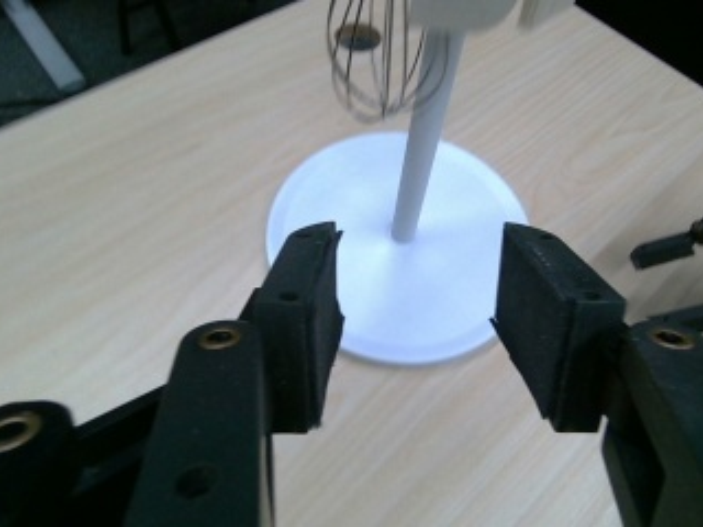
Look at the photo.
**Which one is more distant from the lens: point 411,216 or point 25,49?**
Point 25,49.

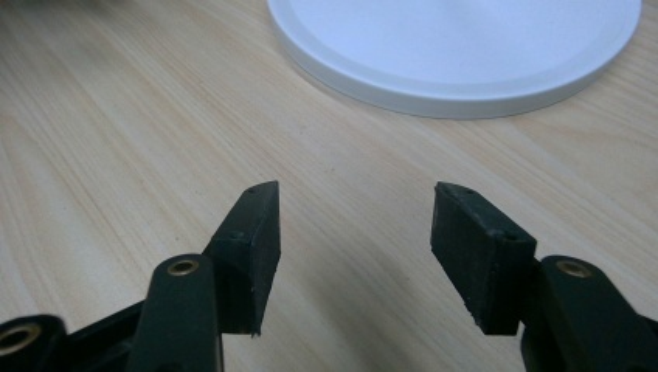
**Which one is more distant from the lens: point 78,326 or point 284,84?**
Point 284,84.

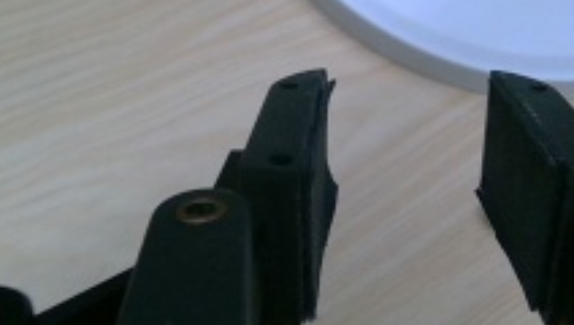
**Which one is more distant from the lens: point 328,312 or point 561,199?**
Point 328,312.

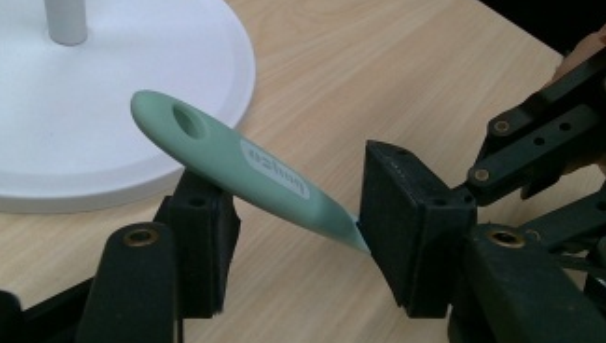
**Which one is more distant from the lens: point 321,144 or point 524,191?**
Point 321,144.

